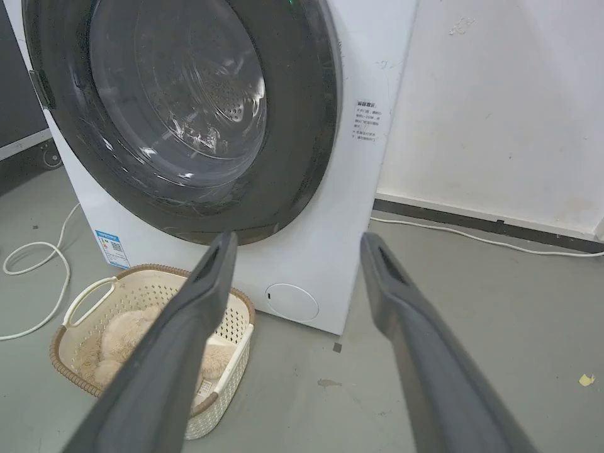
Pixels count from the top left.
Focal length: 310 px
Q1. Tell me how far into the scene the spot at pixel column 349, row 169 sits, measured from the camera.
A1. The z-distance from the camera to the spot at pixel column 349, row 169 is 42.4 cm.

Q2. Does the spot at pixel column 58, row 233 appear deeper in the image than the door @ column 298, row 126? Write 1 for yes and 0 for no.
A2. 1

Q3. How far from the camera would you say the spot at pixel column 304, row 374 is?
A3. Measured from the camera, the spot at pixel column 304, row 374 is 61.7 cm away.

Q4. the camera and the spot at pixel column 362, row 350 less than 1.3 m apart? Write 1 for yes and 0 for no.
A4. 1

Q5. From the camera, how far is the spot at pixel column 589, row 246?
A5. Along the camera's viewing axis, the spot at pixel column 589, row 246 is 92.4 cm out.

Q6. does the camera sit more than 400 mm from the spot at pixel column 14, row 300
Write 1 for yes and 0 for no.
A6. 1

